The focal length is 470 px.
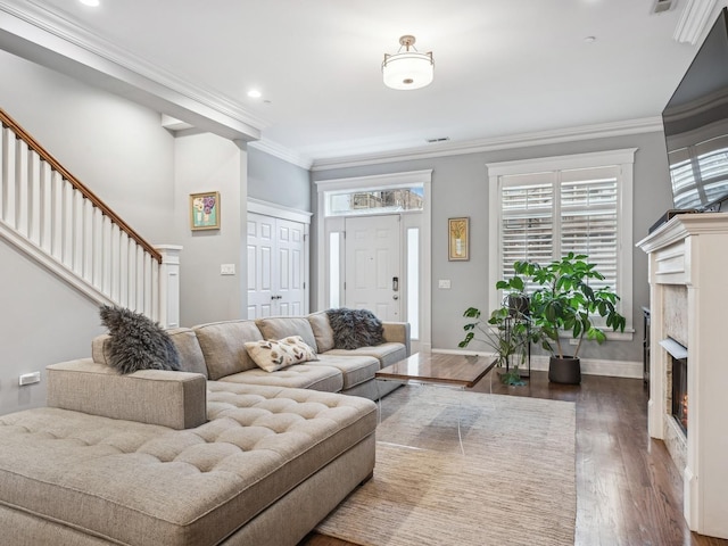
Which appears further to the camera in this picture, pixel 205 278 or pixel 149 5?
pixel 205 278

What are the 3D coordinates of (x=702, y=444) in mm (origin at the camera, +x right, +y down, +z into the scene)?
(1485, 751, 2047)

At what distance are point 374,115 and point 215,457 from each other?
163 inches

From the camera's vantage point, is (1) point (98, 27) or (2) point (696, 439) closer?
(2) point (696, 439)

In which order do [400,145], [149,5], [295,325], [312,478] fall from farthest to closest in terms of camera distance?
1. [400,145]
2. [295,325]
3. [149,5]
4. [312,478]

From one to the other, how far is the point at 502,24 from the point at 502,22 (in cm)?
3

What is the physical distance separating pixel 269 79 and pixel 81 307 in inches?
96.7

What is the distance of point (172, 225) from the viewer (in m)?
5.60

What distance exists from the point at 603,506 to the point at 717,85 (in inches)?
83.0

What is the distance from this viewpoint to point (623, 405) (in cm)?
401

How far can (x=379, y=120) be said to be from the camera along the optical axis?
5.17 meters

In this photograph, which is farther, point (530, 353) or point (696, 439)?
point (530, 353)

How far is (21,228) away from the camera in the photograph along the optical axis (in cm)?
321

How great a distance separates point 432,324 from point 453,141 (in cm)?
238

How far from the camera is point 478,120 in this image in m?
5.16

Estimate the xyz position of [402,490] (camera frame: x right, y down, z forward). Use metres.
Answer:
(0.19, 1.11, 2.37)

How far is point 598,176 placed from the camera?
5316 millimetres

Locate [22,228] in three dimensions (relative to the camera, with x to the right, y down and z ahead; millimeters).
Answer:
(-2354, -309, 3211)

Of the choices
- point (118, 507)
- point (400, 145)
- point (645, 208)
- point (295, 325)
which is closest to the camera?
point (118, 507)

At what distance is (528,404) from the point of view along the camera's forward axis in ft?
13.3

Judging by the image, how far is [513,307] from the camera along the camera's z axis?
5.13 m

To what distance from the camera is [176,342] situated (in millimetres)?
3014

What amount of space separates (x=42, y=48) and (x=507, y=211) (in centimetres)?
479
